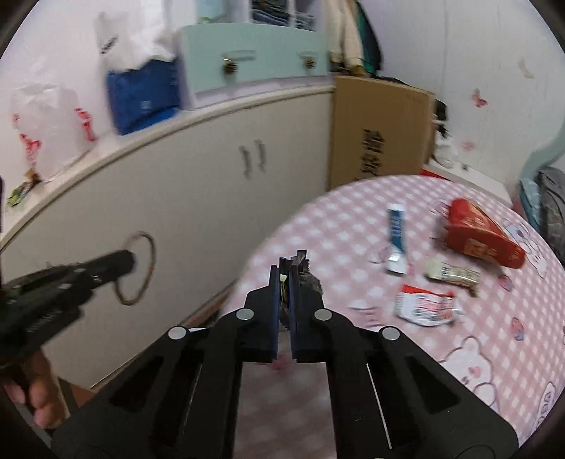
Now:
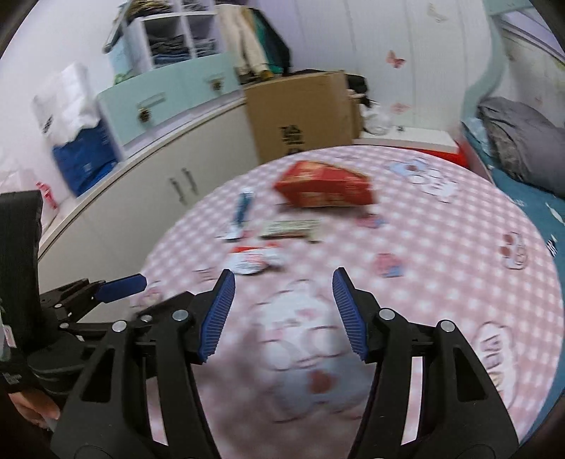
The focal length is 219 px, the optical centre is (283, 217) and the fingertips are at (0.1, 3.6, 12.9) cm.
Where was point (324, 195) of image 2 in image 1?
[485, 248]
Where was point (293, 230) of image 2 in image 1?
[465, 280]
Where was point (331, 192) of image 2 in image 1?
[492, 247]
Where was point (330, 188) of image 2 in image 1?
[496, 244]
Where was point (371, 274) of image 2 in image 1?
[510, 337]
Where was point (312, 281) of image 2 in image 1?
[476, 339]
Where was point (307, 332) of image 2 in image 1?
[475, 388]
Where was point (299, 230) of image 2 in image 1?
[469, 281]
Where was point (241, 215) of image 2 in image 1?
[400, 241]
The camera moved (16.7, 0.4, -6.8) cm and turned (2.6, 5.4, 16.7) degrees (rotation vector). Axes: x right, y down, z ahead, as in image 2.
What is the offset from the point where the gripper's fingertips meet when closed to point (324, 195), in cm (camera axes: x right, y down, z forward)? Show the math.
Same point in image 1: (485, 248)
Lens distortion: too large to triangulate
Depth ≈ 24.7 cm
Right of the camera = (x - centre x) · depth / focal length = (324 - 283) · 24.7 / 219 = 4.6 cm
Down from the camera = (y - centre y) · depth / focal length = (195 - 217) · 24.7 / 219 = -2.5 cm
From the fingertips = (right, down, depth) - fingertips = (4.6, -2.5, 24.7) - (0.1, 3.6, 12.9) = (4.5, -6.1, 11.8) cm
Is that point where the fingertips would close? no
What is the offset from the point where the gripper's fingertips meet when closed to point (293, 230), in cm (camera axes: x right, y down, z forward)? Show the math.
Same point in image 1: (465, 280)
Lens distortion: too large to triangulate
Depth ≈ 24.7 cm
Right of the camera = (x - centre x) · depth / focal length = (293 - 283) · 24.7 / 219 = 1.1 cm
Down from the camera = (y - centre y) · depth / focal length = (230 - 217) · 24.7 / 219 = 1.5 cm
From the fingertips = (right, down, depth) - fingertips = (1.1, 1.5, 24.7) - (0.1, 3.6, 12.9) = (1.0, -2.1, 11.8) cm
Is that point where the fingertips would close? no
